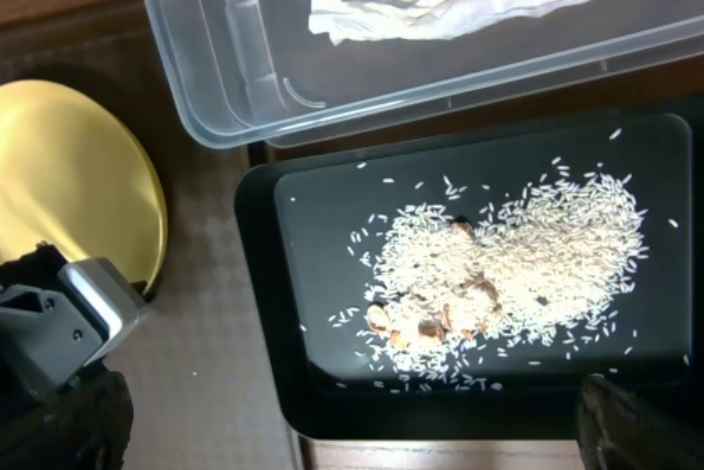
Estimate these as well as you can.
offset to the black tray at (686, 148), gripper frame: right 0.186 metres, up 0.019 metres, forward 0.177 metres
